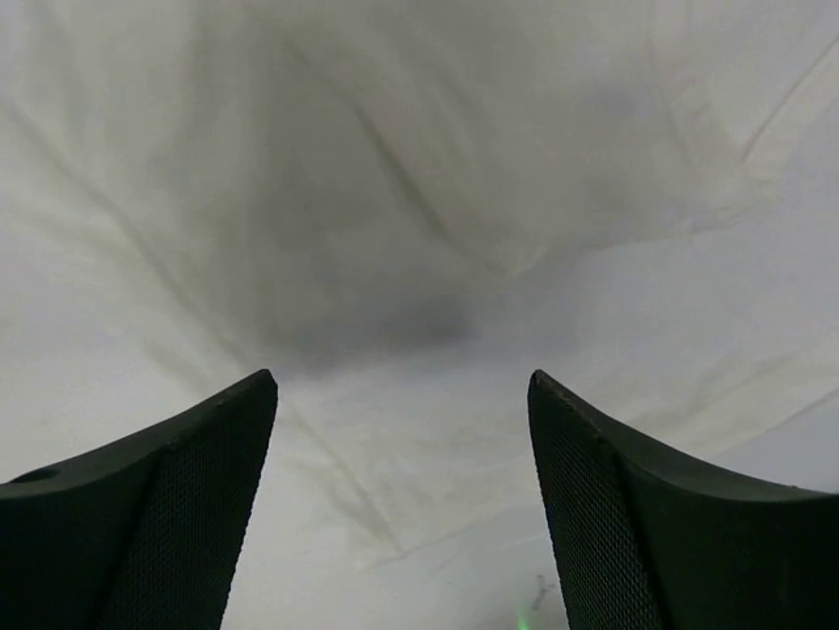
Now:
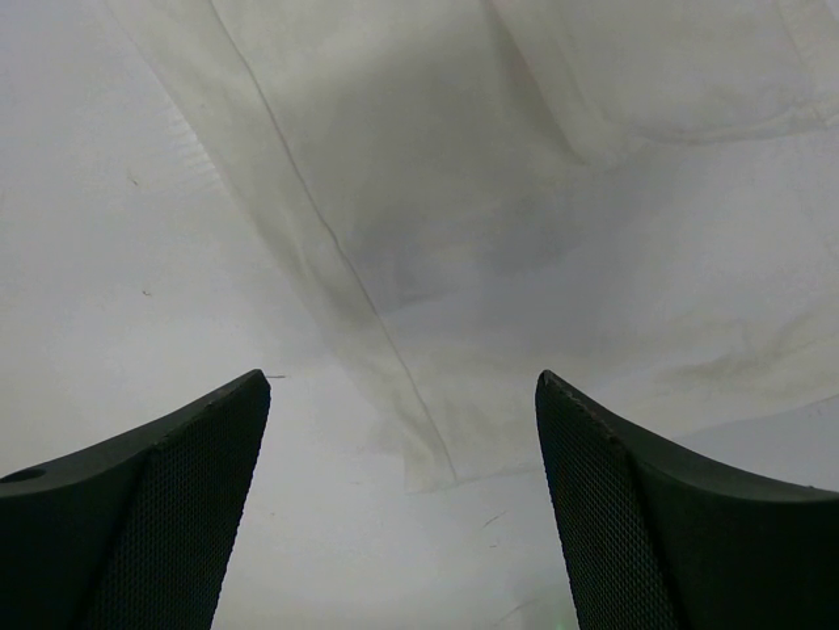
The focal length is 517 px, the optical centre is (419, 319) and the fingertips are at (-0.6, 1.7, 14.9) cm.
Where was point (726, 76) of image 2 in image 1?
[625, 190]
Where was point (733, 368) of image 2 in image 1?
[655, 422]
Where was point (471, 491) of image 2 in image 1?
[416, 557]
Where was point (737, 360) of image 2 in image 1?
[657, 415]
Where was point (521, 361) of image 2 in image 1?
[447, 436]
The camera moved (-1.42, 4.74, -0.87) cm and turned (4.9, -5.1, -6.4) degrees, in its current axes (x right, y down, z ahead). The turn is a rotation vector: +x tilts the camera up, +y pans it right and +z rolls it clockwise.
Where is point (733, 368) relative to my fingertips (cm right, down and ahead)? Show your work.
Match in image 1: (655, 422)
Lens distortion: small
Without the rotation = (655, 422) rotated by (-4.9, 5.1, 6.4) degrees = (703, 505)
Disparity in y = 505 - 368 = 137 px
Pixels from centre = 505 - 319 = 186 px
Depth = (focal length × move down - pixels from centre × move ahead) / disparity = (517 × 4.74 - 186 × (-0.87)) / 137 = (2450.58 - (-161.82)) / 137 = 2612.4 / 137 = 19.1 cm
Right of the camera = (x - centre x) × depth / focal length = (733 - 419) × 19.1 / 517 = 11.6 cm
Down from the camera = (y - centre y) × depth / focal length = (368 - 319) × 19.1 / 517 = 1.8 cm
From the fingertips = (right, down, depth) - fingertips = (11.6, 1.8, 19.1) - (-0.6, 1.7, 14.9) = (12.2, 0.1, 4.2) cm
Between the fingers? no
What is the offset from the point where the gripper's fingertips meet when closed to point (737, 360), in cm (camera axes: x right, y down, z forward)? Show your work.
Match in image 1: (657, 415)
Lens distortion: small
Without the rotation = (657, 415) rotated by (-4.9, 5.1, 6.4) degrees = (706, 498)
Disparity in y = 498 - 360 = 138 px
Pixels from centre = 498 - 319 = 179 px
Depth = (focal length × move down - pixels from centre × move ahead) / disparity = (517 × 4.74 - 179 × (-0.87)) / 138 = (2450.58 - (-155.73)) / 138 = 2606.31 / 138 = 18.9 cm
Right of the camera ≈ 11.8 cm
Down from the camera ≈ 1.5 cm
From the fingertips = (right, down, depth) - fingertips = (11.8, 1.5, 18.9) - (-0.6, 1.7, 14.9) = (12.4, -0.2, 4.0) cm
Between the fingers? no
